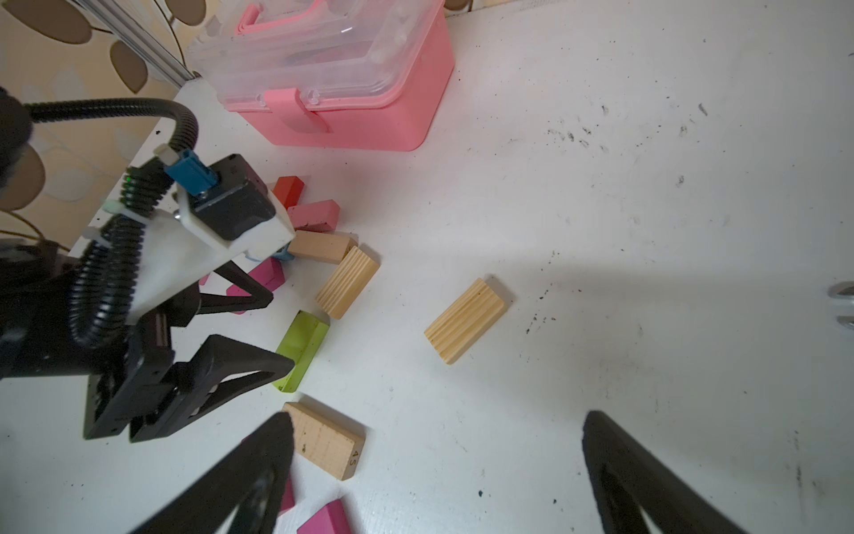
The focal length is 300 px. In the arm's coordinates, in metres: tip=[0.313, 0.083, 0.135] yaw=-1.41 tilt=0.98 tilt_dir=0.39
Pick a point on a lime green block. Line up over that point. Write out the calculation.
Lime green block: at (302, 349)
Going straight down, the gripper lands at: (493, 431)
Error right in the picture ≈ -0.161 m
Error up in the picture ≈ 0.058 m
Picture right, in the arm's axes = (cos(yaw), sin(yaw)) = (cos(-1.41), sin(-1.41)) = (0.160, -0.987)
Picture up, in the arm's axes = (-sin(yaw), cos(yaw)) = (0.987, 0.160)
Move = error right · picture right + error up · picture up = -0.161 · (0.160, -0.987) + 0.058 · (0.987, 0.160) = (0.031, 0.168) m
Goal = tip + move = (0.313, 0.083) + (0.031, 0.168) = (0.344, 0.251) m
Length of the move = √(0.031² + 0.168²) = 0.171 m
Lined up before the move (within 0.02 m)? 0.171 ≥ 0.02, so no
